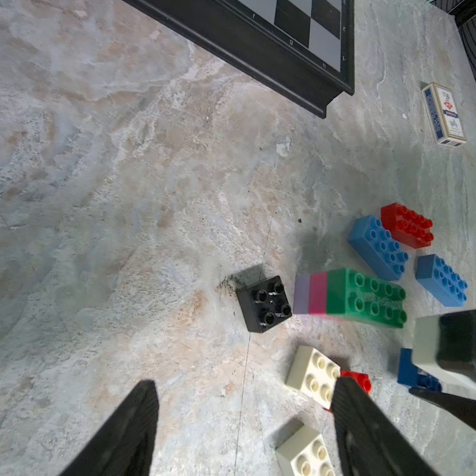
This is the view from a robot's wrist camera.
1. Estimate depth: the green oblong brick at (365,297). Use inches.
approx. 8.1 in
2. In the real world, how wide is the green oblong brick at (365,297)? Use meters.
approx. 0.032 m
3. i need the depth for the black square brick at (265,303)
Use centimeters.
approx. 20.7 cm
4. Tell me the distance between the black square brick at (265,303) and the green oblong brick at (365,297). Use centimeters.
approx. 7.5 cm
